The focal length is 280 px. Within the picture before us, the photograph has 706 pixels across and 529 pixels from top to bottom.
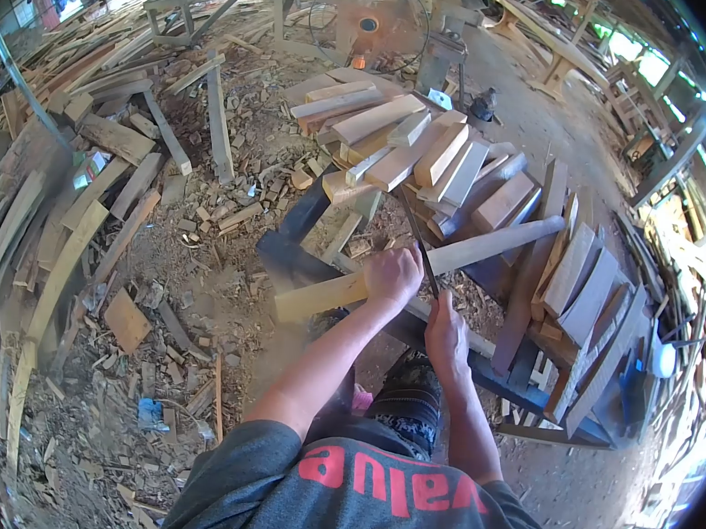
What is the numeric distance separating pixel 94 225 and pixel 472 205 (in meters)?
1.701

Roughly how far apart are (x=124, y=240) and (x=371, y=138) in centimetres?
133.8

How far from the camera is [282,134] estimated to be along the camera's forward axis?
147.3 centimetres

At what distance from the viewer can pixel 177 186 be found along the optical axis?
1.259 metres

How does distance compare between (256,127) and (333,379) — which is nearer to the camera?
(333,379)

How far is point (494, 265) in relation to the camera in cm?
52.1

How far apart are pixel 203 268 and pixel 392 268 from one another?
3.380ft

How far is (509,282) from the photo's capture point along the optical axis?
50.9 centimetres

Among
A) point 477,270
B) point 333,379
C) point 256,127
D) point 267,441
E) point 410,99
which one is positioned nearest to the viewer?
point 267,441

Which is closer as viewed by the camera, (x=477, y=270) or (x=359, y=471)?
(x=359, y=471)

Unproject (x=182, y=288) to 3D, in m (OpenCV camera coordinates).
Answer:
(-0.761, 0.108, 1.097)

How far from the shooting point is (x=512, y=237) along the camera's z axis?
0.493m

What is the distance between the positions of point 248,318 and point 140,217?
32.42 inches

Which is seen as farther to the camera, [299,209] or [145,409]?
[145,409]

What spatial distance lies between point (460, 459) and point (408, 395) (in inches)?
9.48

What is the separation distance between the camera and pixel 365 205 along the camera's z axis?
108.1 centimetres

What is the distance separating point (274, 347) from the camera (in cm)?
105.6

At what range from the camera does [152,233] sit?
1.159 meters

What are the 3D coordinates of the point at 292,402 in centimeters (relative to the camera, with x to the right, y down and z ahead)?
(-6.8, 16.3, 29.7)

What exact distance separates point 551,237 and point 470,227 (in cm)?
20.0

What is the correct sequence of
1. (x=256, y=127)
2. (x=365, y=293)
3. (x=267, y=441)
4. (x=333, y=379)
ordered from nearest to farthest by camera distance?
(x=267, y=441)
(x=333, y=379)
(x=365, y=293)
(x=256, y=127)

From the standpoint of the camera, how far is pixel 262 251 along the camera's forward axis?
0.511m

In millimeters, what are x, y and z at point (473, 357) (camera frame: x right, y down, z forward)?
(224, 169, 467)
